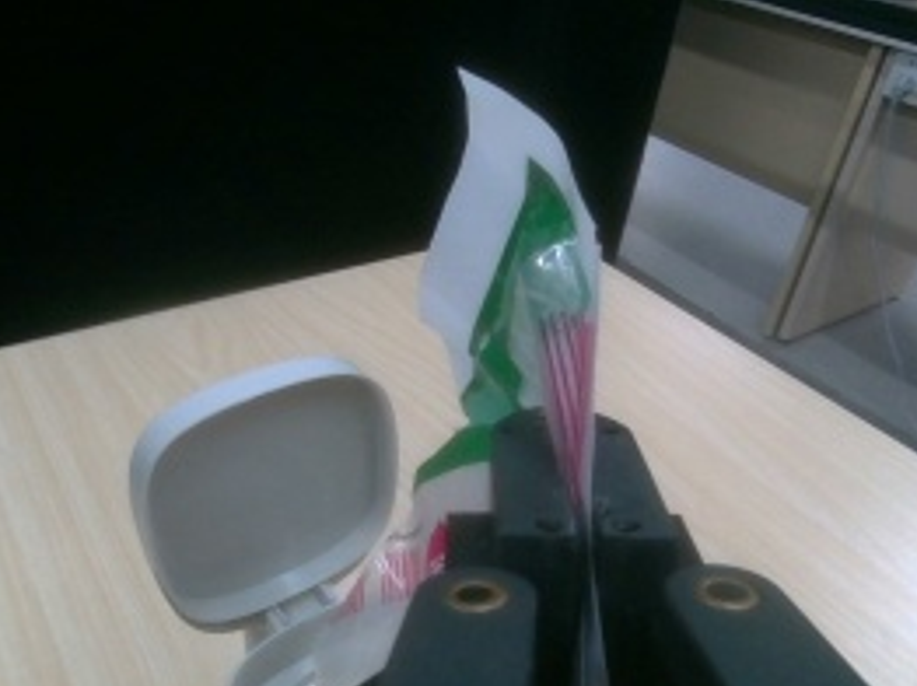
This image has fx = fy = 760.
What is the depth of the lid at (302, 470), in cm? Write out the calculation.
Physical size: about 7.4 cm
Edge pixels: (144, 538), (395, 431)
Size in the image = sqrt((395 - 144)^2 + (538 - 431)^2) = 273 px
Depth = focal length * physical size / size in the image = 760 * 7.4 / 273 = 20.6 cm
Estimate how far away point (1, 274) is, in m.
0.62
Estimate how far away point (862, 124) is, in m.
1.46
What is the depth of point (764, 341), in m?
1.80
